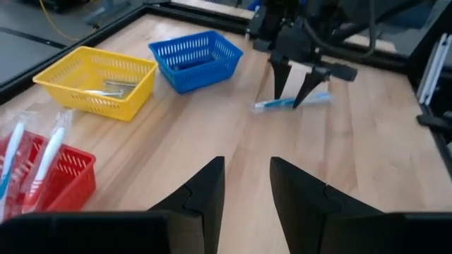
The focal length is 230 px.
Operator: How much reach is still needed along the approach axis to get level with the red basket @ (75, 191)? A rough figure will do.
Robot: 11 cm.
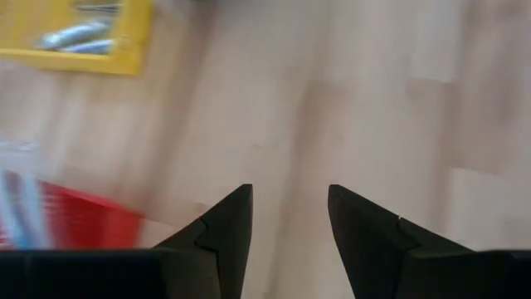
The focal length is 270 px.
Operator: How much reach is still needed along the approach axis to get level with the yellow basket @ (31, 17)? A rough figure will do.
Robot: 22 cm.
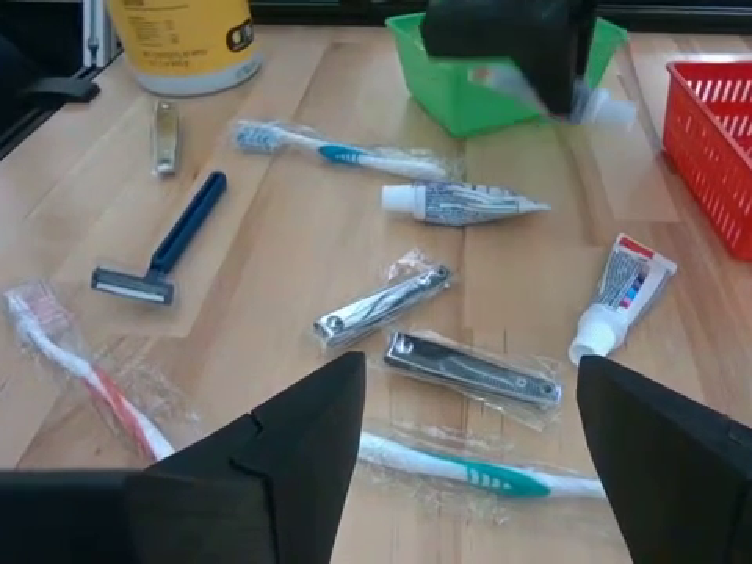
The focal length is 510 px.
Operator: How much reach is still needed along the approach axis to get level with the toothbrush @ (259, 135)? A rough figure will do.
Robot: 28 cm.
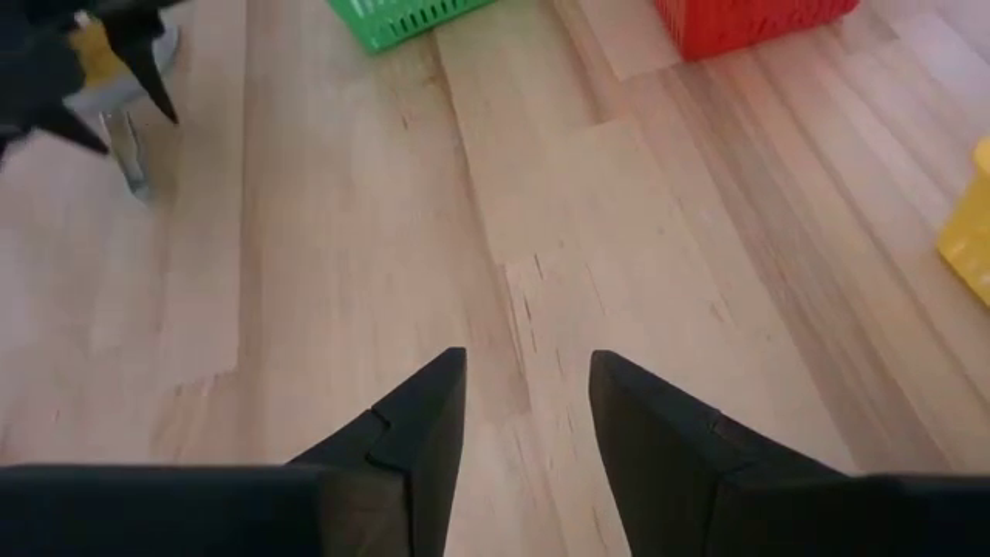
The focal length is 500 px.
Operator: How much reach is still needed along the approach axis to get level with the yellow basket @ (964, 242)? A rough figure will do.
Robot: 9 cm.
